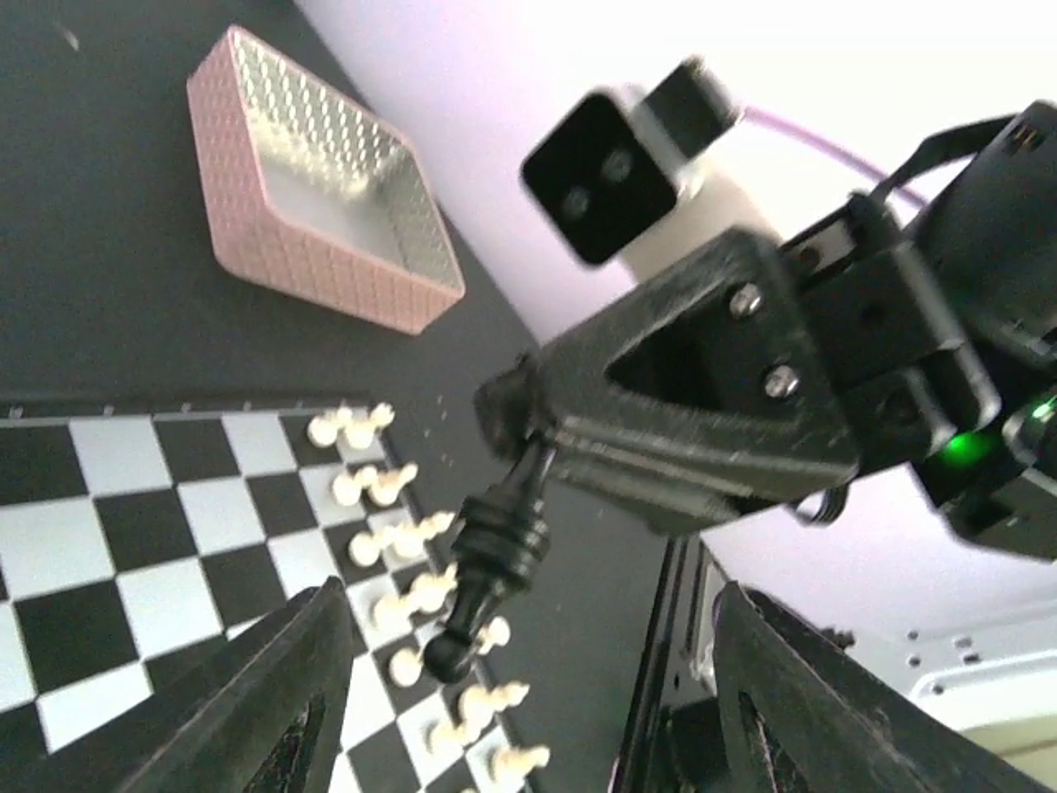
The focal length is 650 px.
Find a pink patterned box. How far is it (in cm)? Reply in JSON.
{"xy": [324, 215], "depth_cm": 48.7}
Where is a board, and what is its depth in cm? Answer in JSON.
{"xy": [162, 524], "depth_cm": 25.2}
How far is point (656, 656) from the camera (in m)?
0.52
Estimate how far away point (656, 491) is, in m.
0.15
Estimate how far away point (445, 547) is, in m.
0.39
